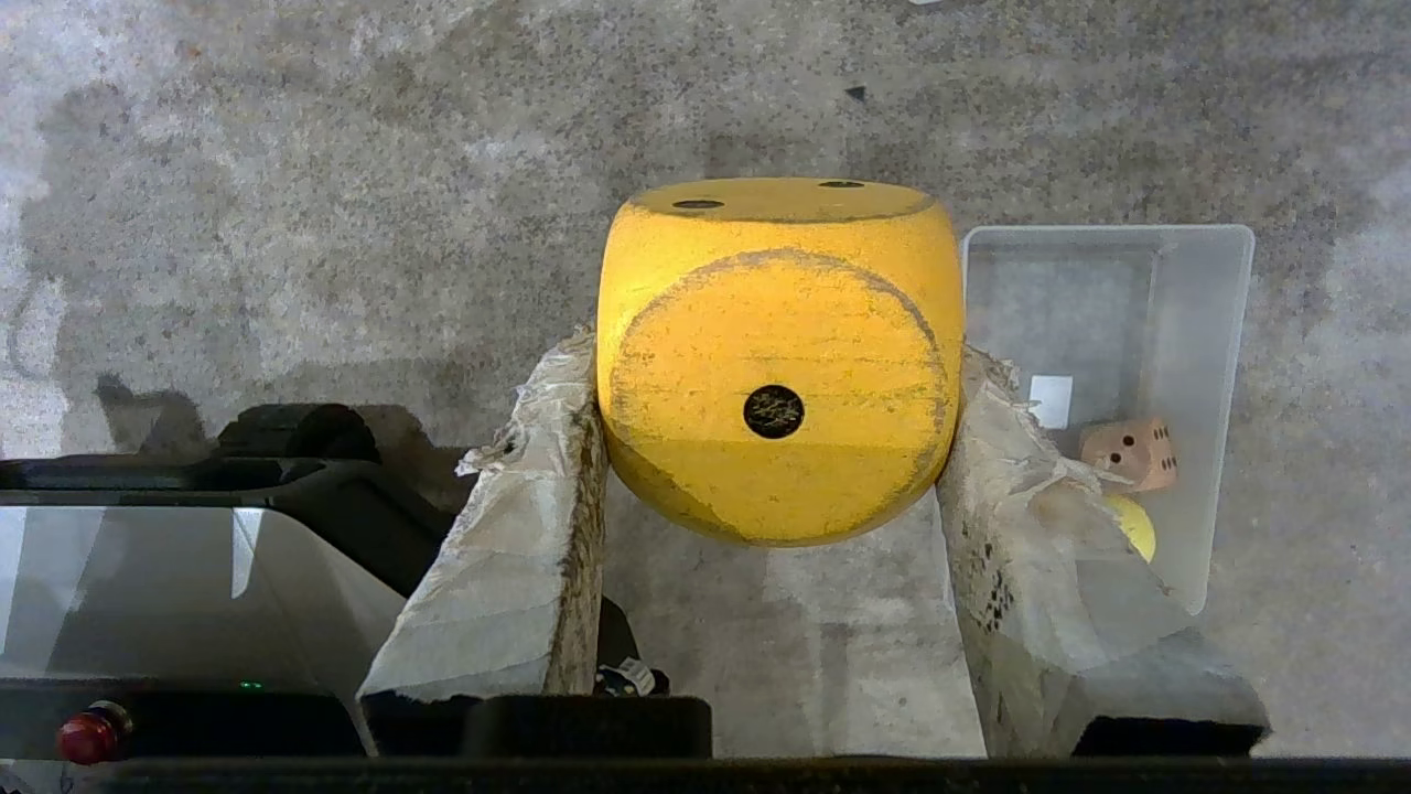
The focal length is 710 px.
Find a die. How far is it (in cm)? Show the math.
Pixel: (1129, 450)
Opposite edges: (1124, 421), (1132, 491)
Span in the image = √((1132 − 1124)² + (491 − 421)²) = 70 px
Physical span ≈ 5.0 cm
Distance = focal length × physical span ÷ span in the image = 710 × 5.0 ÷ 70 = 50.7 cm
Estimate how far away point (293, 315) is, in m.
0.57
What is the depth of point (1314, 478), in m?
0.54
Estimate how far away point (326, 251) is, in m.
0.56
